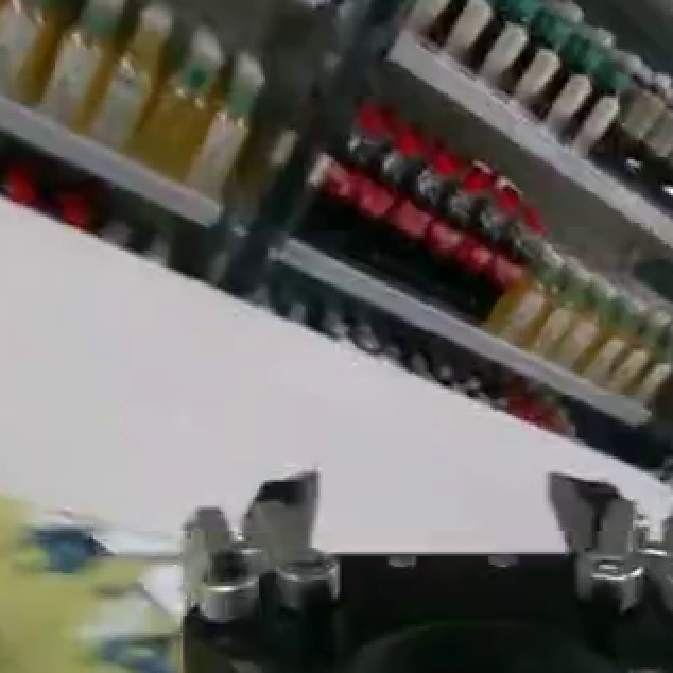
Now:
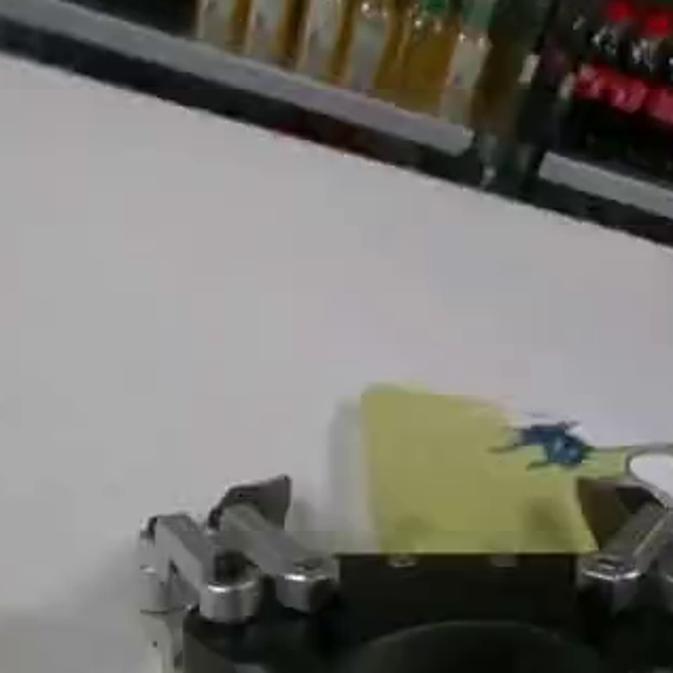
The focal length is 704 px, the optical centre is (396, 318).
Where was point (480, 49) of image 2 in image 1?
[239, 131]
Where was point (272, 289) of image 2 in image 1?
out of view
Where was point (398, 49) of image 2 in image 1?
[154, 114]
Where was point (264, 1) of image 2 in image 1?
[11, 33]
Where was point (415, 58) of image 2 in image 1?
[171, 126]
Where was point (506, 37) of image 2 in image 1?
[264, 123]
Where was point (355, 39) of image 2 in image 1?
[110, 94]
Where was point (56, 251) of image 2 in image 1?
out of view
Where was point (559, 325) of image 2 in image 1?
[194, 417]
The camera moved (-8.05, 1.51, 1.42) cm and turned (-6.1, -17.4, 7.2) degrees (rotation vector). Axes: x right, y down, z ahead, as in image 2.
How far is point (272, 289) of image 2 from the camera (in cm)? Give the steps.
Same point in image 1: out of view, so can't triangulate
Estimated depth ≈ 34.1 cm
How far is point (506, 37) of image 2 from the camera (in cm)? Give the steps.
Same point in image 1: (264, 123)
Lens distortion: small
With the camera's turn undone = (264, 123) rotated by (6.1, 17.4, -7.2) degrees = (450, 48)
Parallax in x = 450 - 506 = -56 px
Pixels from centre = 450 - 396 = 54 px
Depth = (focal length × move right - pixels from centre × move ahead) / parallax = (704 × (-8.05) - 54 × 1.42) / (-56) = (-5667.2 - 76.68) / (-56) = -5743.88 / (-56) = 102.6 cm
